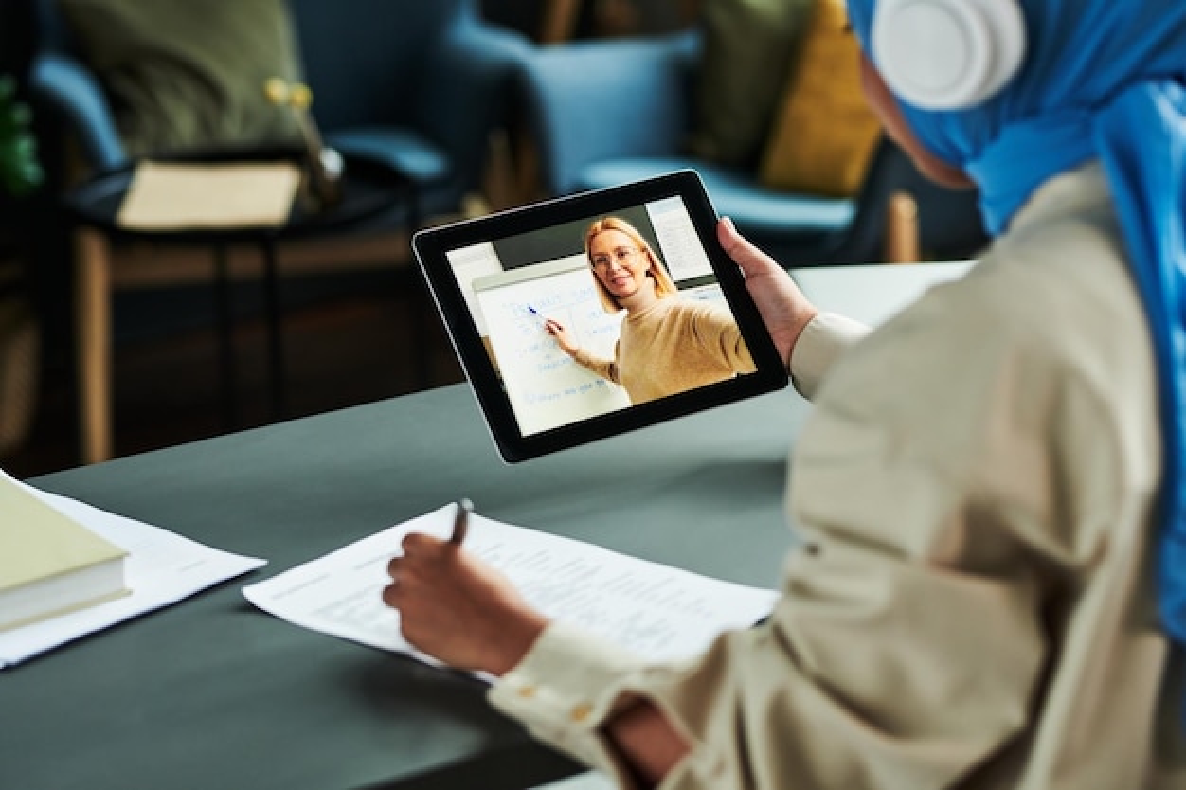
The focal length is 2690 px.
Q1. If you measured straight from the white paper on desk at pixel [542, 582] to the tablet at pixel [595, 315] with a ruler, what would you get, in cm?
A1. 23.2 cm

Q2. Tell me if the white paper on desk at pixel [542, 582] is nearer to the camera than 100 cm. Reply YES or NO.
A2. NO

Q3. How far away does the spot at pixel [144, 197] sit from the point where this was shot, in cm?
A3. 316.5 cm

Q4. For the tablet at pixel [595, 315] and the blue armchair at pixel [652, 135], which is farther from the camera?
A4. The blue armchair

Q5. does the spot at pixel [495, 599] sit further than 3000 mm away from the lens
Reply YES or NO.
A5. NO

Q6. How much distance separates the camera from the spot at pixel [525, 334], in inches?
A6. 74.5 in

